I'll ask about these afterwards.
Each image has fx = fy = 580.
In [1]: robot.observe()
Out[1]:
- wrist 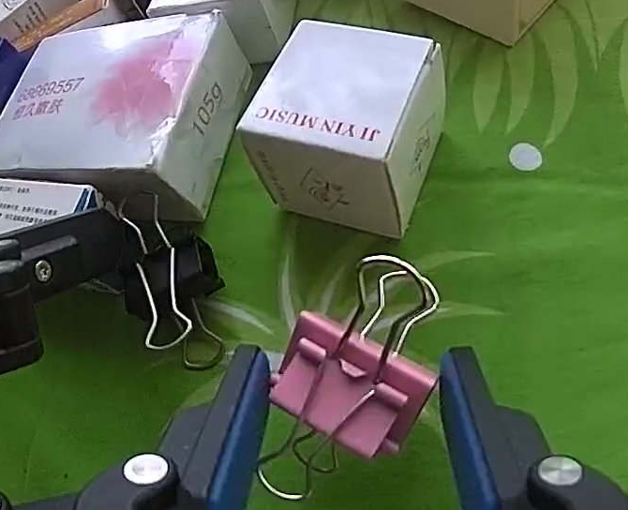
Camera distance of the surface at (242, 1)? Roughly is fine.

0.18m

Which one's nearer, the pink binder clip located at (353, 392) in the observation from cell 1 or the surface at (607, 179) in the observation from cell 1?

the pink binder clip located at (353, 392) in the observation from cell 1

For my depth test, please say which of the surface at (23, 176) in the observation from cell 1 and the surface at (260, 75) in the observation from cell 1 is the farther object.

the surface at (260, 75) in the observation from cell 1

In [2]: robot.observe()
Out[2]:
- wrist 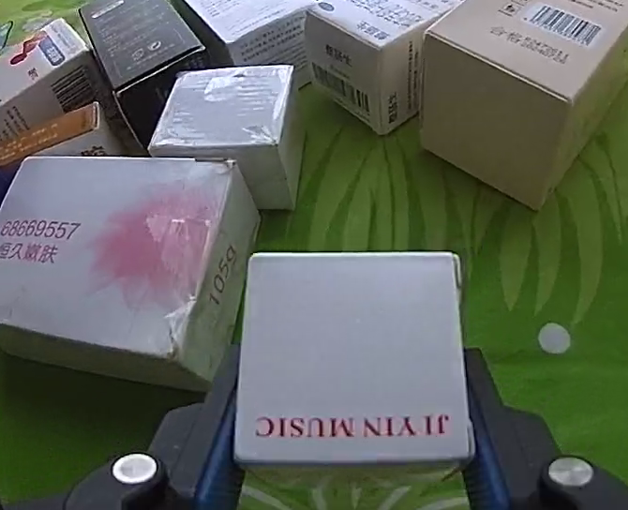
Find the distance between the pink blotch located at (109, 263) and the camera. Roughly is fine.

0.16m

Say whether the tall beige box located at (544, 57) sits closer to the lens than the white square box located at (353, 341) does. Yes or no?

no

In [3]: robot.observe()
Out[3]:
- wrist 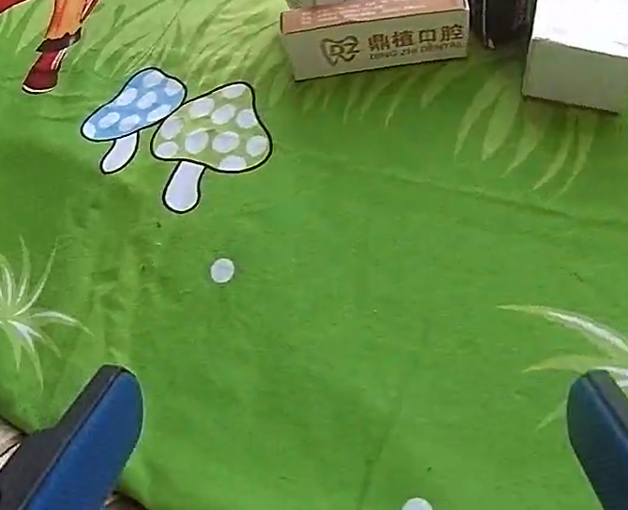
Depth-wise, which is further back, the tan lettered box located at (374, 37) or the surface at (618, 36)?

the tan lettered box located at (374, 37)

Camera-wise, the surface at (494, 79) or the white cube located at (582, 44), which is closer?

the white cube located at (582, 44)

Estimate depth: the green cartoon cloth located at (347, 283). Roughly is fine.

0.20m

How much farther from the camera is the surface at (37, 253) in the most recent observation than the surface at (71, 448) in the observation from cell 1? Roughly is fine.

0.08m

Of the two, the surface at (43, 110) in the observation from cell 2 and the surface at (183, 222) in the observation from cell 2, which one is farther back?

the surface at (43, 110) in the observation from cell 2

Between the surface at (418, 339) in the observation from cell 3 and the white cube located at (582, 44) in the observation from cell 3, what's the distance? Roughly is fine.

0.13m

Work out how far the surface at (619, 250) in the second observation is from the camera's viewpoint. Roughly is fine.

0.17m

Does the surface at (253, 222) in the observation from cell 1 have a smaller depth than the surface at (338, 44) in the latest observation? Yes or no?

yes

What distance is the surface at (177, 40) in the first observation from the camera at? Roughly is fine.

0.18m

